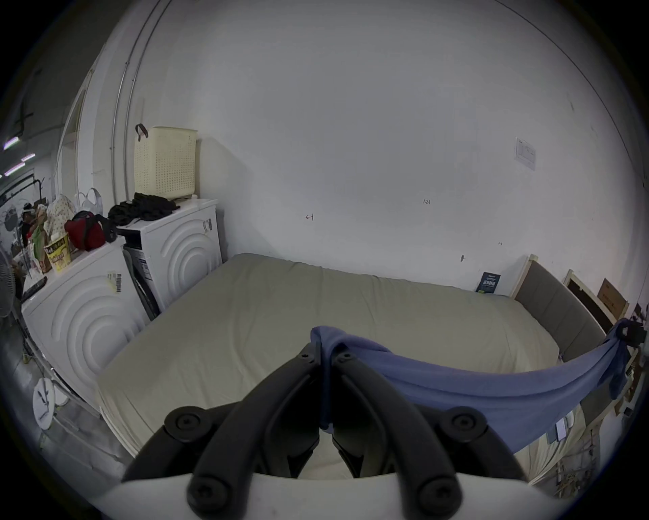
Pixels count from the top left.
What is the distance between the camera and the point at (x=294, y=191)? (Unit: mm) 1055 mm.
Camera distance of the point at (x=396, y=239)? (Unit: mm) It's roughly 1053 mm from the lens.
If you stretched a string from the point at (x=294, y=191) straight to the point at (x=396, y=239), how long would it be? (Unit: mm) Around 645 mm, point to point.
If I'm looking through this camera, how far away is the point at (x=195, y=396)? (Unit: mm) The depth is 374 mm.
